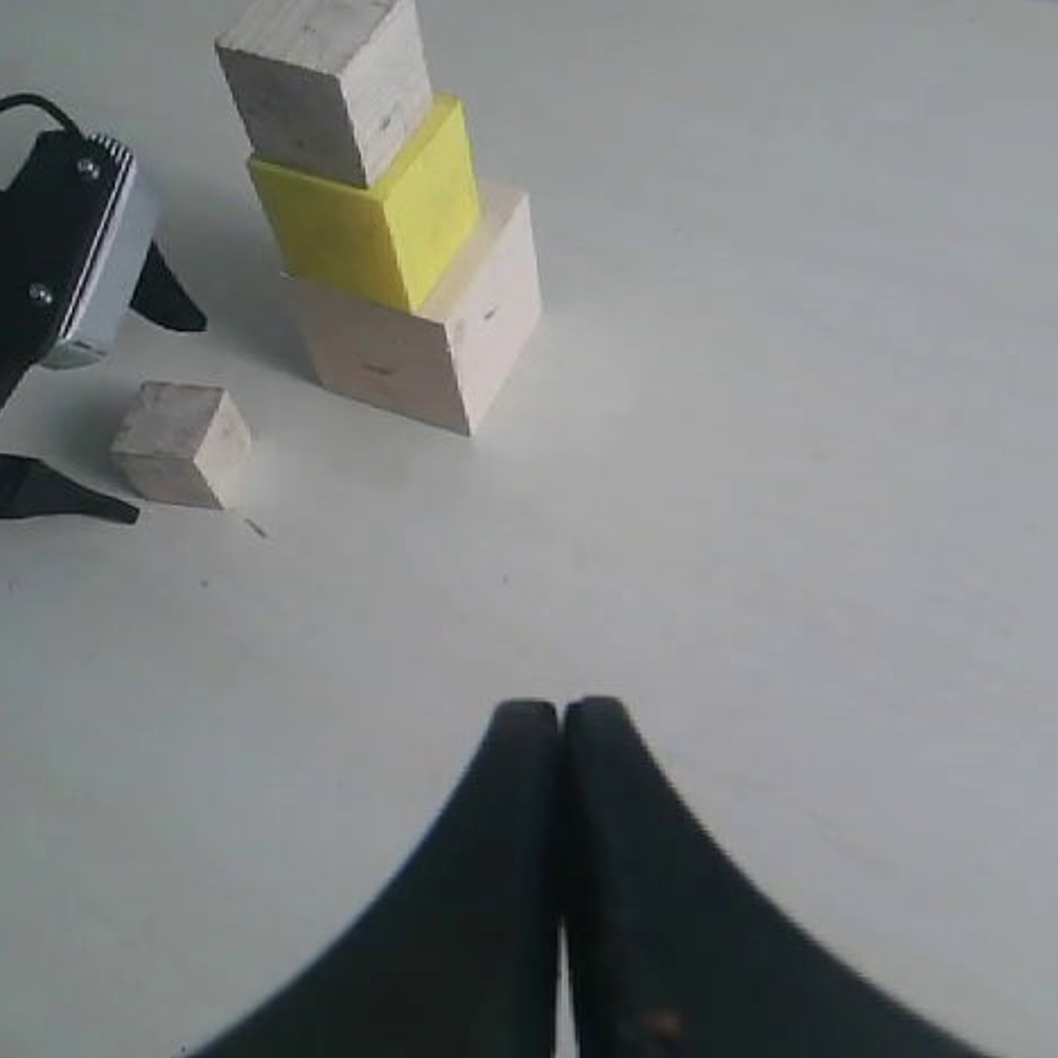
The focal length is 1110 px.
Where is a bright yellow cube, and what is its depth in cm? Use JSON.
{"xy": [382, 244], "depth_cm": 41.8}
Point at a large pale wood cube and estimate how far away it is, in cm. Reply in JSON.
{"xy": [321, 59], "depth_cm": 36.2}
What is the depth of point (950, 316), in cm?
52.3
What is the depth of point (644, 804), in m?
0.092
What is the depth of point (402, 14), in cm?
37.7
